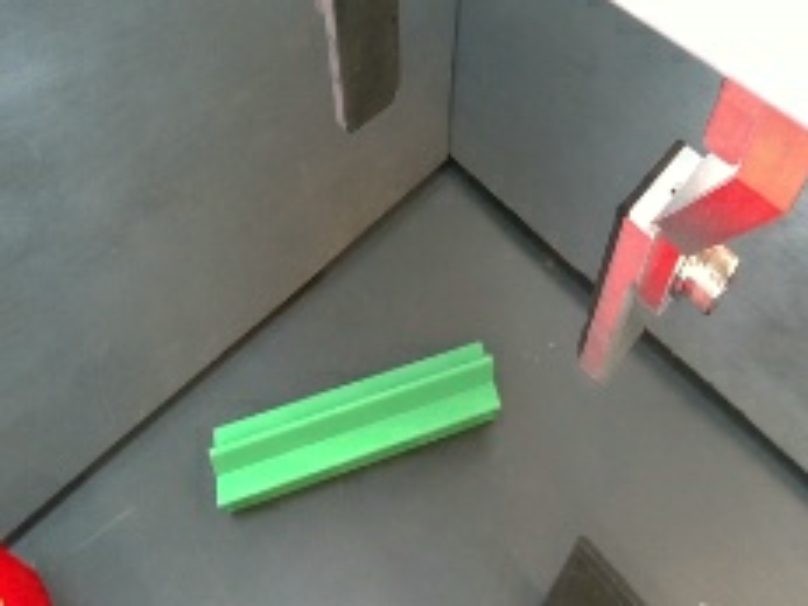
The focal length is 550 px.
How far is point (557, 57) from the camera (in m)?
0.37
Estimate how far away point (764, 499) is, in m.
0.29
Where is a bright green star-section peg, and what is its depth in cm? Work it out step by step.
Pixel: (358, 429)
Edges: (215, 473), (493, 380)
Apparent size = sqrt((493 - 215)**2 + (473 - 380)**2) = 293 px
Actual size ~ 15.0 cm
Distance = focal length * actual size / apparent size = 550 * 15.0 / 293 = 28.2 cm
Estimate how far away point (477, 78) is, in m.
0.40
